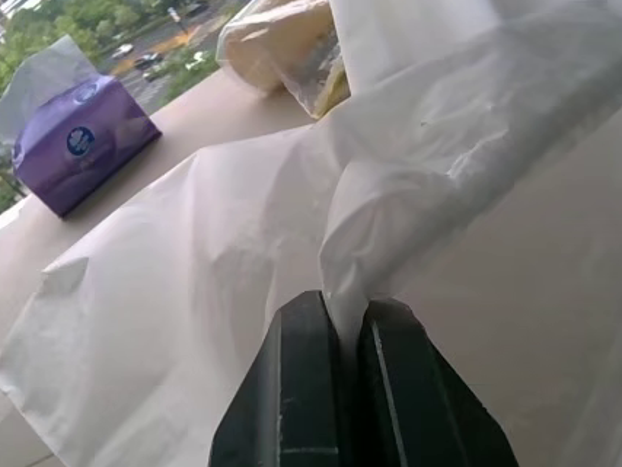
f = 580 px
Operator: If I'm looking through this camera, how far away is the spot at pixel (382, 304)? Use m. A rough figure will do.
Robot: 0.08 m.
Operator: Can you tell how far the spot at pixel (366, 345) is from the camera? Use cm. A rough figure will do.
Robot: 7 cm.
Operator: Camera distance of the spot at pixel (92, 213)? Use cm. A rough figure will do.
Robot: 55 cm.
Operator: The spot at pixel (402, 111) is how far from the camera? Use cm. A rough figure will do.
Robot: 13 cm.
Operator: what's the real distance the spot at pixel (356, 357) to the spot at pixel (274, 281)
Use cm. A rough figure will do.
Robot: 5 cm.
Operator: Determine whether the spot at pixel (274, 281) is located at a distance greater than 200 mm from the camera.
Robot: No.
